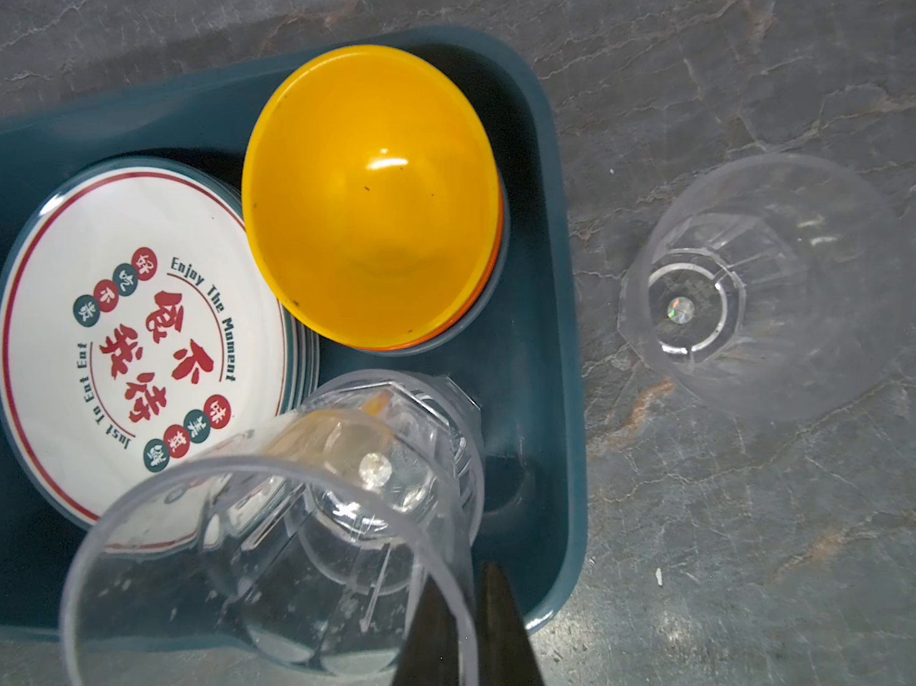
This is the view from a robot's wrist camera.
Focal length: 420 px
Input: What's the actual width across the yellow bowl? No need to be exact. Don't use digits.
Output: eleven centimetres
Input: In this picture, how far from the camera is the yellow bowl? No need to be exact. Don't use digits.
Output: twenty centimetres
